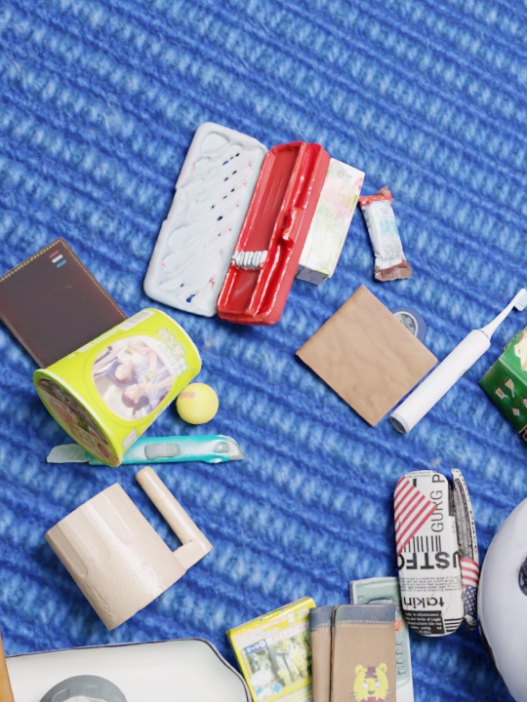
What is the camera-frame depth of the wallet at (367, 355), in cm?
92.9
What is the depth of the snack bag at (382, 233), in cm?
97.2
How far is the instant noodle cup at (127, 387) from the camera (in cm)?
83.0
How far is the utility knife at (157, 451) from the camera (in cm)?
86.5
